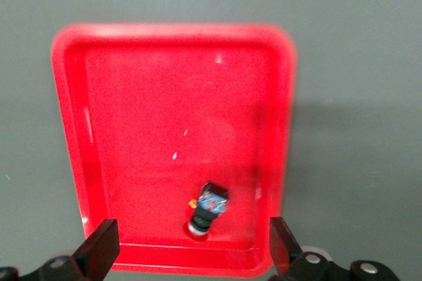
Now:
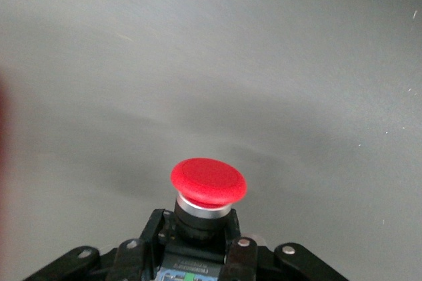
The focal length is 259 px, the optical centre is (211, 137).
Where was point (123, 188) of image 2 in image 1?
[400, 109]
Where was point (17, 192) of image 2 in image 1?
[303, 141]
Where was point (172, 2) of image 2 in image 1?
out of view
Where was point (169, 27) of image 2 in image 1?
out of view
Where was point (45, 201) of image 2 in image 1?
[328, 143]
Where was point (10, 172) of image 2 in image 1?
[299, 125]
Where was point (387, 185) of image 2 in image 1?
out of view
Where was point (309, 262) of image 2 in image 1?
on the gripper
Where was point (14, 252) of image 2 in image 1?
[297, 199]
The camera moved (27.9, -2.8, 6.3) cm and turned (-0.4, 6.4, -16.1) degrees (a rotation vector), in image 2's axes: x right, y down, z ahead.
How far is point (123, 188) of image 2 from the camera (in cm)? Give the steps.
Same point in image 1: (400, 109)
Lens distortion: small
With the camera's turn undone = (400, 109) rotated by (0.4, -6.4, 16.1) degrees = (360, 155)
Shift in x = 360 - 123 = 237 px
Pixels from centre = 360 - 211 = 149 px
Depth = (focal length * move right - pixels from centre * move ahead) / shift = (259 * 27.9 - 149 * 6.3) / 237 = (7226.1 - 938.7) / 237 = 6287.4 / 237 = 26.5 cm
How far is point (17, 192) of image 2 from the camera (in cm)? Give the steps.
Same point in image 1: (303, 141)
Lens distortion: small
With the camera's turn undone = (303, 141) rotated by (0.4, -6.4, 16.1) degrees = (268, 160)
Shift in x = 268 - 17 = 251 px
Pixels from centre = 268 - 211 = 57 px
Depth = (focal length * move right - pixels from centre * move ahead) / shift = (259 * 27.9 - 57 * 6.3) / 251 = (7226.1 - 359.1) / 251 = 6867 / 251 = 27.4 cm
